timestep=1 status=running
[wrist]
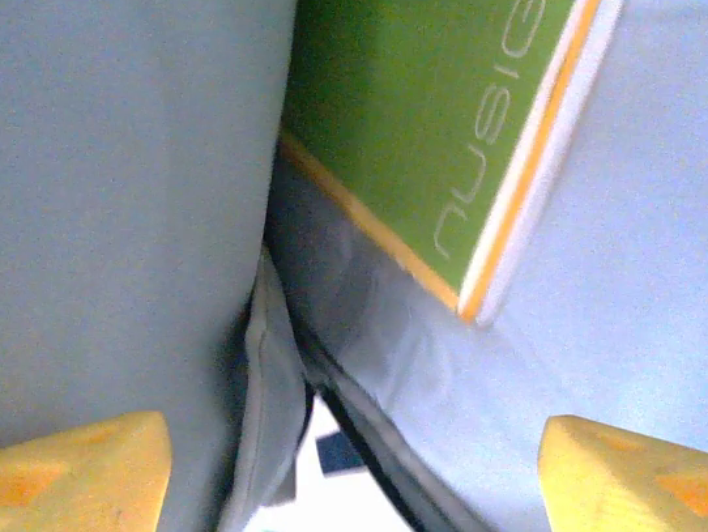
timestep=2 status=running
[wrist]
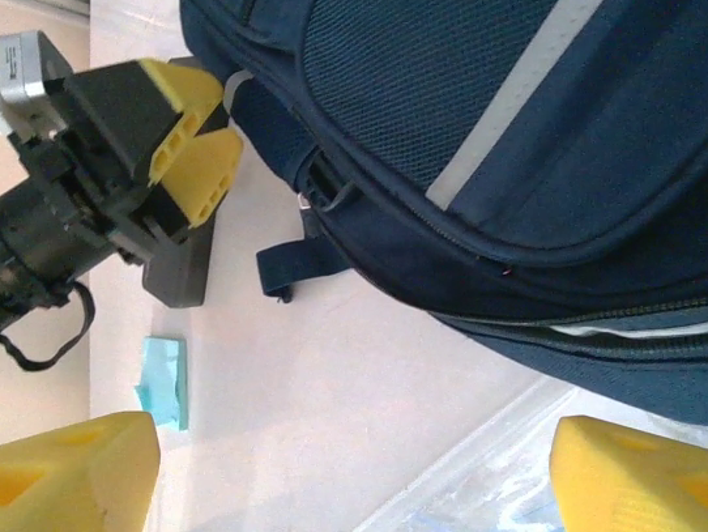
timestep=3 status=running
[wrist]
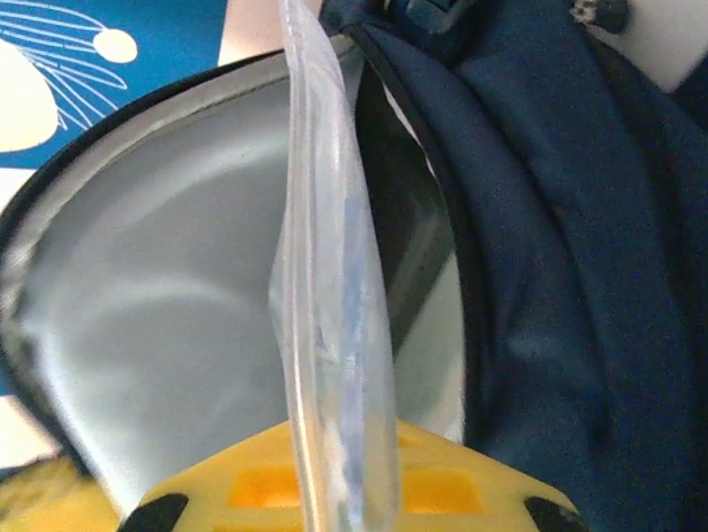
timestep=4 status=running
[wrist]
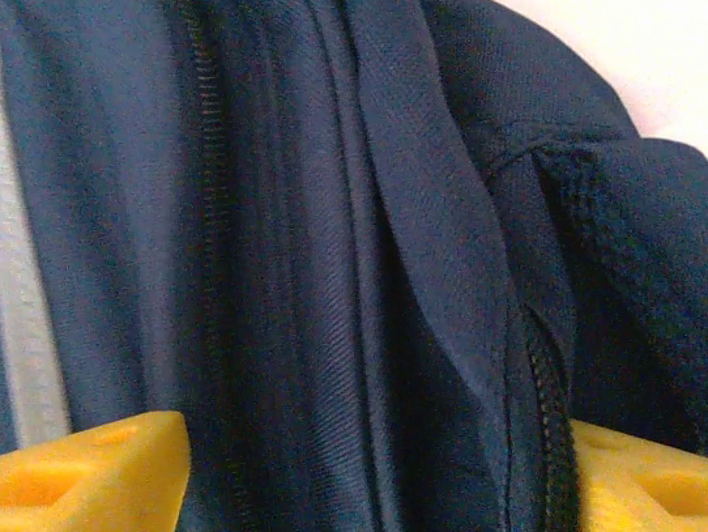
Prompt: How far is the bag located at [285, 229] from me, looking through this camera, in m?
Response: 0.095 m

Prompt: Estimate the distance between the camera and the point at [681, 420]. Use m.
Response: 0.098 m

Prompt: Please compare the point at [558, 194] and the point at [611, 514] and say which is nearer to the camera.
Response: the point at [611, 514]

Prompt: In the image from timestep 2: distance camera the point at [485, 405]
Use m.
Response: 0.228 m

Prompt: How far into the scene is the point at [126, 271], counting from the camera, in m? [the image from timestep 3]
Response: 0.169 m

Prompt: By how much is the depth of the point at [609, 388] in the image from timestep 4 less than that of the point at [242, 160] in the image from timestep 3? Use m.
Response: 0.073 m

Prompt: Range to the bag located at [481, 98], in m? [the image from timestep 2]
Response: 0.161 m

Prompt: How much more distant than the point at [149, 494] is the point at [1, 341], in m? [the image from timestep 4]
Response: 0.031 m

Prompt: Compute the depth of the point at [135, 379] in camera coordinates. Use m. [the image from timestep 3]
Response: 0.177 m

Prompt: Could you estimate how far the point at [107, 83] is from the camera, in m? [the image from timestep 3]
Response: 0.476 m

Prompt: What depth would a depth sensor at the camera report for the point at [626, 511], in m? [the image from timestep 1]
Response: 0.068 m

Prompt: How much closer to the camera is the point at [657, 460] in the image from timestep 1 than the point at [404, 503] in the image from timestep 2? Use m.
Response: 0.188 m

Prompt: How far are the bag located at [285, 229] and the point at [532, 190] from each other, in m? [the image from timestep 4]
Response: 0.046 m

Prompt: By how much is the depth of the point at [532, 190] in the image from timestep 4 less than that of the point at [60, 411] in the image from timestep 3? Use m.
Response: 0.071 m

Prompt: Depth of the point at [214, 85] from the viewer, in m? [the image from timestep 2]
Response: 0.263 m

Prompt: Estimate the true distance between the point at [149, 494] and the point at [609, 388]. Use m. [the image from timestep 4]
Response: 0.083 m

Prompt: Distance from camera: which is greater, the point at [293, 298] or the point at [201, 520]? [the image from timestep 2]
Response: the point at [201, 520]

